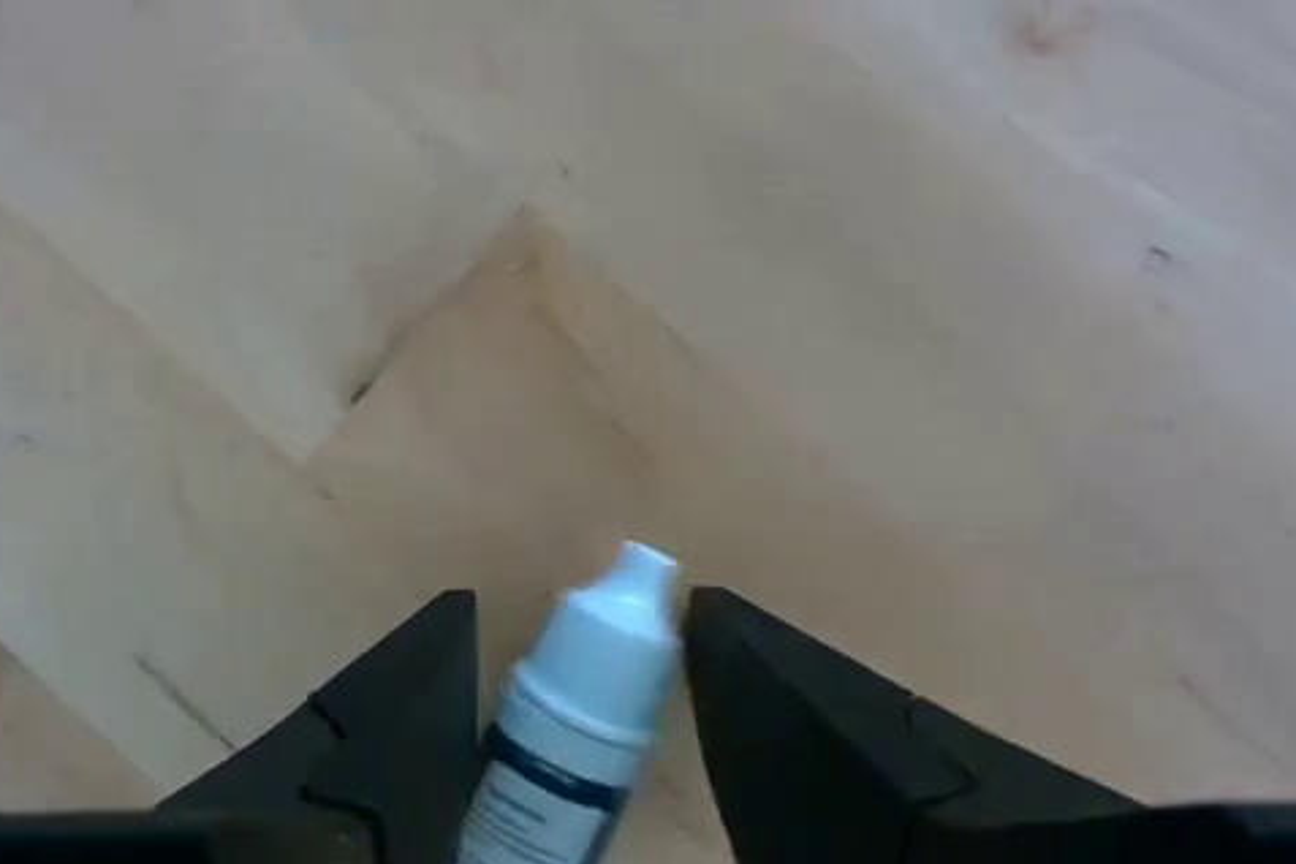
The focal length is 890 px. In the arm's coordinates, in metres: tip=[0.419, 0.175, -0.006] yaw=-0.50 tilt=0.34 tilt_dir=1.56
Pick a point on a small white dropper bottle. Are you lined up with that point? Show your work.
Small white dropper bottle: pixel (566, 762)
Spot straight below the gripper: (606, 638)
Offset right in the picture ~ -0.004 m
Offset up in the picture ~ -0.011 m
Picture right, in the arm's axes = (cos(yaw), sin(yaw)) = (cos(-0.50), sin(-0.50)) = (0.878, -0.479)
Picture up, in the arm's axes = (-sin(yaw), cos(yaw)) = (0.479, 0.878)
Move = offset right * picture right + offset up * picture up = -0.004 * (0.878, -0.479) + (-0.011) * (0.479, 0.878) = (-0.009, -0.008) m
Goal = tip + move = (0.419, 0.175) + (-0.009, -0.008) = (0.410, 0.167) m
Distance to move = sqrt((-0.009)**2 + (-0.008)**2) = 0.012 m
Lined up (within 0.02 m)? 0.012 < 0.02, so yes
